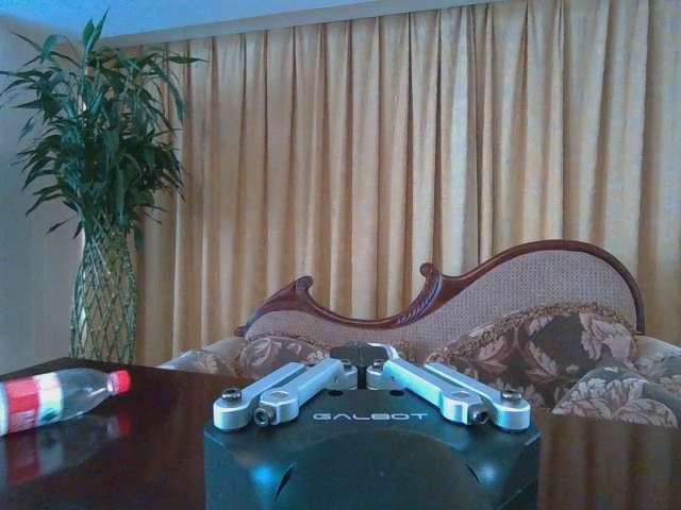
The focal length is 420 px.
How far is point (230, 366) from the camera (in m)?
1.671
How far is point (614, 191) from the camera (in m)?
2.089
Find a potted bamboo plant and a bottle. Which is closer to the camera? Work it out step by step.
Potted bamboo plant: pixel (98, 154), depth ≈ 194.4 cm
Bottle: pixel (44, 398), depth ≈ 50.8 cm
Depths: 50.8 < 194.4
Closer: bottle
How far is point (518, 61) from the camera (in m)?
2.196
